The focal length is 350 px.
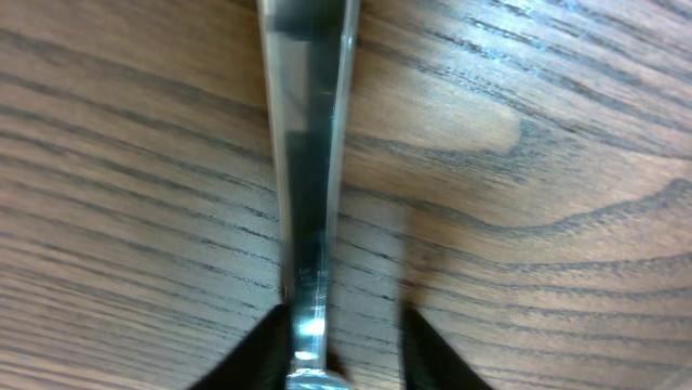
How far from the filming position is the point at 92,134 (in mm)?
75

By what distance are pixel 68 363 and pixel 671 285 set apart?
0.179m

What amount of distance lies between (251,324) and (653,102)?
0.108m

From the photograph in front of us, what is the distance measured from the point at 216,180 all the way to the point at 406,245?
4.7 centimetres

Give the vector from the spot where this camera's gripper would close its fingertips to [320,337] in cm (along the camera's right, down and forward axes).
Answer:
(-0.7, 0.7, 0.7)

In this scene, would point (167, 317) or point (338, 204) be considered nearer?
point (338, 204)

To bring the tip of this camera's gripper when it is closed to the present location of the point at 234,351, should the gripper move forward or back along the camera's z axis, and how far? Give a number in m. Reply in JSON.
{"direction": "back", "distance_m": 0.028}

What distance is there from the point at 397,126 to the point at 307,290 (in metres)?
0.050

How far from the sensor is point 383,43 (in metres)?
0.064

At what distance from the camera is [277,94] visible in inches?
2.66

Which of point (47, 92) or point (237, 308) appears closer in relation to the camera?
point (47, 92)

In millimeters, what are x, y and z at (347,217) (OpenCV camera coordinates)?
(0, 5, 82)

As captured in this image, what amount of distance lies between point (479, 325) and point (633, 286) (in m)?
0.039

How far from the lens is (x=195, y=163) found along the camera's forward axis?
7.7 cm

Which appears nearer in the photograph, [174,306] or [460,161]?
[460,161]

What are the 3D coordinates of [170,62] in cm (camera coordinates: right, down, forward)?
(-3.4, -2.6, 6.7)

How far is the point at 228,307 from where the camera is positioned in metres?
0.098

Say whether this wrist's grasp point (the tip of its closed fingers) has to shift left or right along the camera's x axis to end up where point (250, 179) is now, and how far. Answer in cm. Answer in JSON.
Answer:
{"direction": "left", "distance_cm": 2.1}

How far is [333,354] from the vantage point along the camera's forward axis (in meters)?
0.106

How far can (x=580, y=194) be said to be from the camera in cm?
7.6

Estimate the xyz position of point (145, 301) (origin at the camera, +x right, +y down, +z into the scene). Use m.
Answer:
(-0.058, 0.030, 0.099)

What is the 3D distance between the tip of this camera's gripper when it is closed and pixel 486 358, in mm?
45

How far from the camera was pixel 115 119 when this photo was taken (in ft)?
0.240

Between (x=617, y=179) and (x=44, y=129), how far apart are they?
0.405ft

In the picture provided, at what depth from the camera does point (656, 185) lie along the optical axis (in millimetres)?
74
